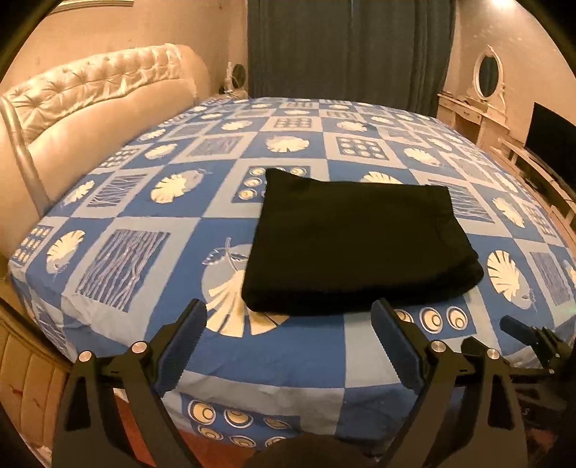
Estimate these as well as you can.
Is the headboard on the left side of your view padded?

Yes, the headboard is padded and cream-coloured.

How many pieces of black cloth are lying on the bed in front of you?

One piece

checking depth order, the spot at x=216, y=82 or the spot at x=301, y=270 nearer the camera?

spot at x=301, y=270

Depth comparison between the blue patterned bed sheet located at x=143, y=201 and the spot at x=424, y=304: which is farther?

blue patterned bed sheet located at x=143, y=201

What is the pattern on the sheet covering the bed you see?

It has a patchwork of blue and pale squares with cream flowers, stripes and small round motifs.

